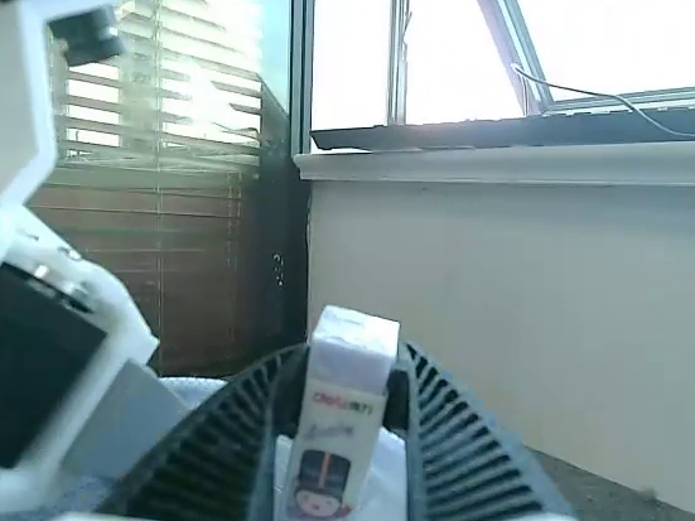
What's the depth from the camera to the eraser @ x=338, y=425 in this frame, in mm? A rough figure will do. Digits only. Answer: 123
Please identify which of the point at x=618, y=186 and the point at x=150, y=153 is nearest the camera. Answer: point at x=618, y=186
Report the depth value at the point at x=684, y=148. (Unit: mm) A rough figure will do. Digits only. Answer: 368
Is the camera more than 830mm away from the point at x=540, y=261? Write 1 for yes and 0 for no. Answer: 0
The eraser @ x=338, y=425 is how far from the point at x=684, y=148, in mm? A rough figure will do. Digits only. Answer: 351
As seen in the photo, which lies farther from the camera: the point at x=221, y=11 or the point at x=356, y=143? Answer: point at x=221, y=11
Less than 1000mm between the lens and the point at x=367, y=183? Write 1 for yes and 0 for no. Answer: 1
